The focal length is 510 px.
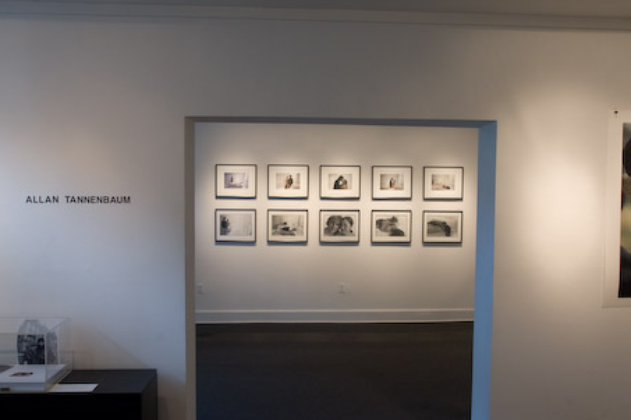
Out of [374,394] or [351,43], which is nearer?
[351,43]

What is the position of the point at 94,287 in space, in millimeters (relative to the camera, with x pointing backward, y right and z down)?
(-3923, -1696, 595)

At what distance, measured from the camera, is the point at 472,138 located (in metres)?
9.23

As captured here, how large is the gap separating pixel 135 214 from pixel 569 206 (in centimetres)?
343

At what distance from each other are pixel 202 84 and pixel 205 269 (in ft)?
17.9

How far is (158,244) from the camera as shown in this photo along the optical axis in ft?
13.0

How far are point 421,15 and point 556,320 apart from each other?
8.74 feet

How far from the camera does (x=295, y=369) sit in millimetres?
6505

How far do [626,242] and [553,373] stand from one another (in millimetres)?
1215

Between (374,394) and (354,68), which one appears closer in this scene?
(354,68)

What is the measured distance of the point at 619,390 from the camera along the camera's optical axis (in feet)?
13.6

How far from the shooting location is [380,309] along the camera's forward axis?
29.7ft

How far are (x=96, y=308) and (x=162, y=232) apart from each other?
0.76m

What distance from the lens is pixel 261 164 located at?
8.95 metres

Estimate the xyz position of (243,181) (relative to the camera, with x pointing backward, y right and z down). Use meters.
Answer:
(-8.91, -1.25, -0.48)

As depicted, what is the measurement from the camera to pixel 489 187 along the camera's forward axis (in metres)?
4.21

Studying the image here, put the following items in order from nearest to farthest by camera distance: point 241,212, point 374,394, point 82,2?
point 82,2
point 374,394
point 241,212

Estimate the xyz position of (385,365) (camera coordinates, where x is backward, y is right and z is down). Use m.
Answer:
(-6.72, 0.92, 2.06)

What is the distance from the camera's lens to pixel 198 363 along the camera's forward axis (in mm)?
6756

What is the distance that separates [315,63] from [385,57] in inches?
21.6

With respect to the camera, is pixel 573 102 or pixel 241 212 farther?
pixel 241 212

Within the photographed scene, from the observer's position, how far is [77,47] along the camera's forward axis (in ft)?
12.9

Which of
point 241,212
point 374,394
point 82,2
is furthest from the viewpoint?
point 241,212
